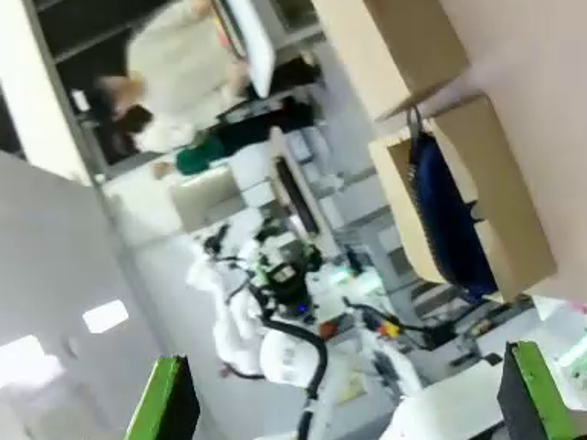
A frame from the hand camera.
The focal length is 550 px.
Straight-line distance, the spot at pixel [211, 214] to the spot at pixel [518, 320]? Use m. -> approx. 4.194 m
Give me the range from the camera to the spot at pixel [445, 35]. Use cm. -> approx. 62.3 cm
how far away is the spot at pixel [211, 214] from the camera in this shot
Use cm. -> approx. 609.9 cm
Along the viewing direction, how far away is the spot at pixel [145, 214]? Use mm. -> approx. 5959 mm
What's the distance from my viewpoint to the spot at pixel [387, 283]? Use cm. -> approx. 231.6 cm
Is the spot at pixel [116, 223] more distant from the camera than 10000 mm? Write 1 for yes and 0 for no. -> 0
